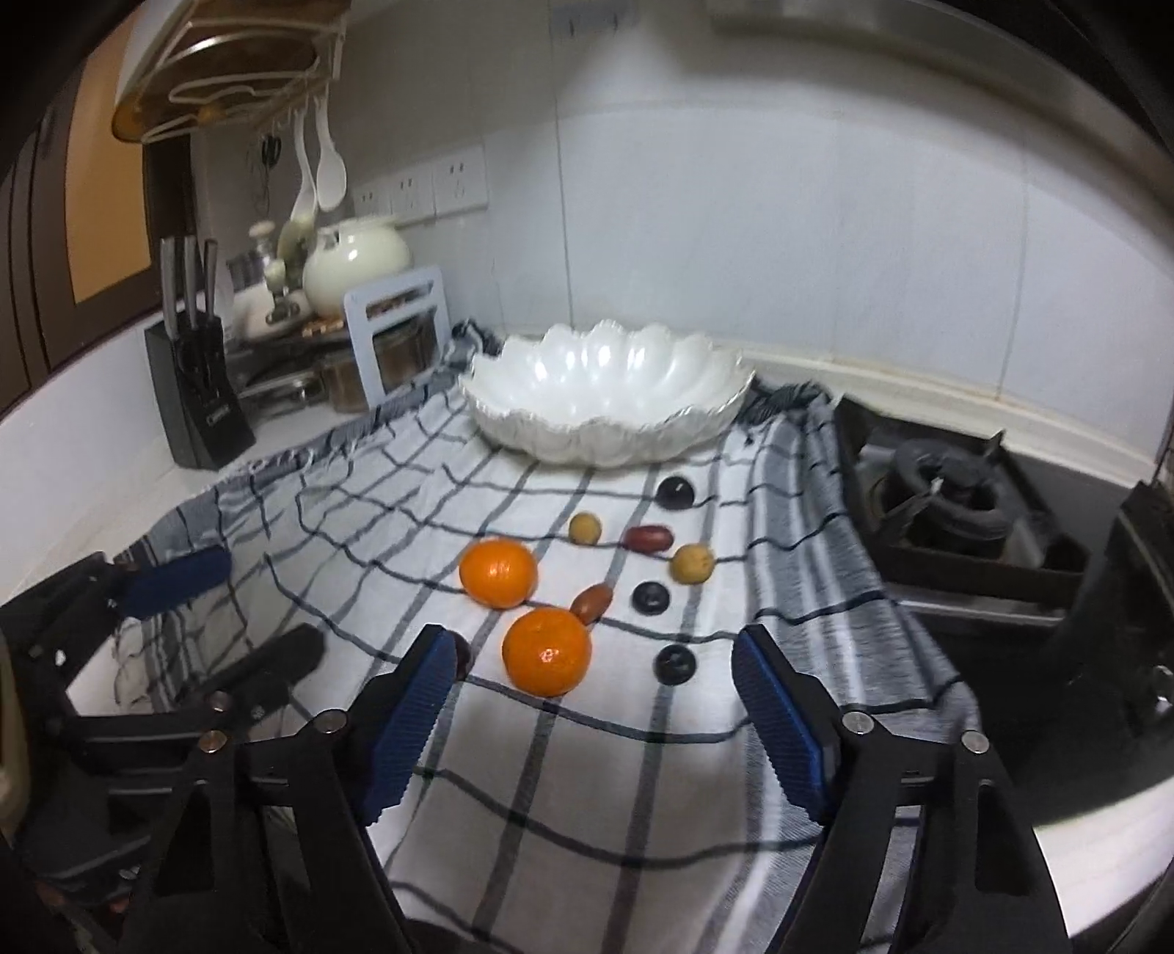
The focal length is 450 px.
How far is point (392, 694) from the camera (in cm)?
8.1
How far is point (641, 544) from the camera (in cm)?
30.1
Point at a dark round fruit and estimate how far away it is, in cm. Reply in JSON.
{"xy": [650, 597], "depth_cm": 25.7}
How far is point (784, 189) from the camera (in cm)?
38.6
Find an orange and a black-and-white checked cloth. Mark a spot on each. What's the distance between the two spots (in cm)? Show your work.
Orange: pixel (548, 643), depth ≈ 21.1 cm
Black-and-white checked cloth: pixel (617, 816), depth ≈ 16.4 cm
Offset in the image plane ≈ 7.6 cm
Depth offset = 21.1 − 16.4 = 4.7 cm
Distance = √(offset in the image plane² + depth offset²) = √(7.6² + 4.7²) = 8.9 cm
